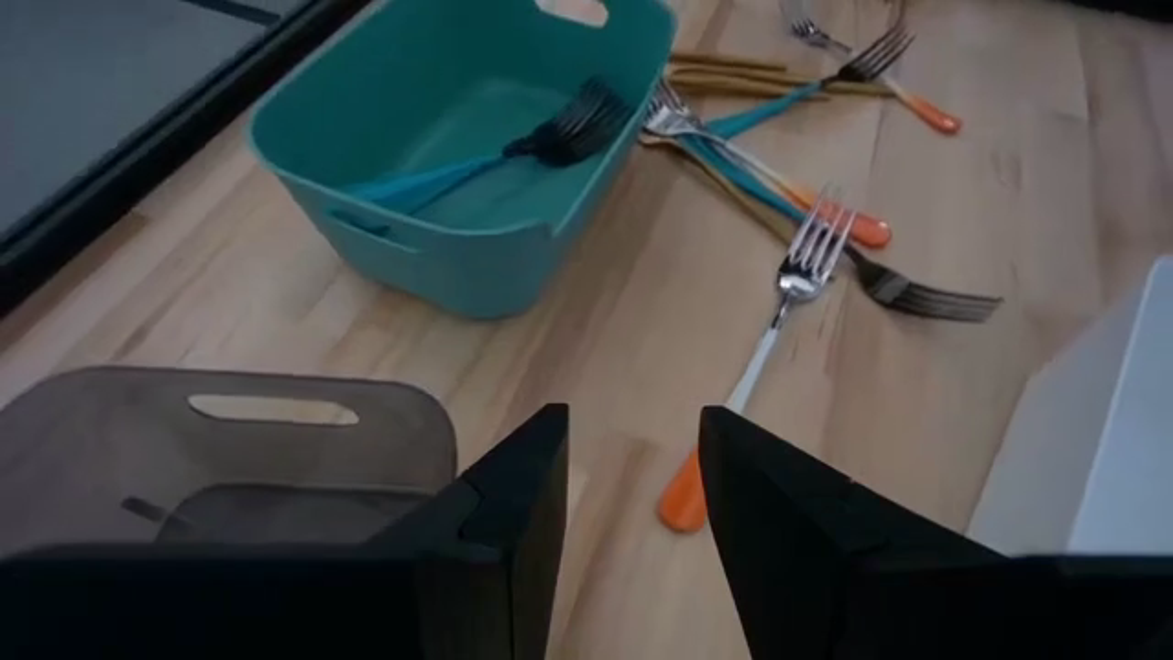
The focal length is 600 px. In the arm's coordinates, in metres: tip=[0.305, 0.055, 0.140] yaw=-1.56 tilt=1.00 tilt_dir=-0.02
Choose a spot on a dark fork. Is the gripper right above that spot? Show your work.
Dark fork: pixel (926, 292)
Going straight down, the gripper lands at: (602, 619)
Offset right in the image ≈ 0.174 m
Offset up in the image ≈ 0.157 m
Image right, in the arm's axes = (cos(yaw), sin(yaw)) = (cos(-1.56), sin(-1.56)) = (0.011, -1.000)
Image up, in the arm's axes = (-sin(yaw), cos(yaw)) = (1.000, 0.011)
Move = offset right · image right + offset up · image up = 0.174 · (0.011, -1.000) + 0.157 · (1.000, 0.011) = (0.159, -0.172) m
New position = tip + move = (0.305, 0.055) + (0.159, -0.172) = (0.464, -0.117) m
Distance to move = √(0.159² + (-0.172)²) = 0.234 m
Lined up (within 0.02 m)? 0.234 ≥ 0.02, so no
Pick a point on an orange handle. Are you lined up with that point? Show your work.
Orange handle: pixel (684, 499)
Going straight down, the gripper lands at: (602, 619)
Offset right in the image ≈ 0.035 m
Offset up in the image ≈ 0.047 m
Image right, in the arm's axes = (cos(yaw), sin(yaw)) = (cos(-1.56), sin(-1.56)) = (0.011, -1.000)
Image up, in the arm's axes = (-sin(yaw), cos(yaw)) = (1.000, 0.011)
Move = offset right · image right + offset up · image up = 0.035 · (0.011, -1.000) + 0.047 · (1.000, 0.011) = (0.047, -0.034) m
New position = tip + move = (0.305, 0.055) + (0.047, -0.034) = (0.352, 0.021) m
Distance to move = √(0.047² + (-0.034)²) = 0.058 m
Lined up (within 0.02 m)? 0.058 ≥ 0.02, so no
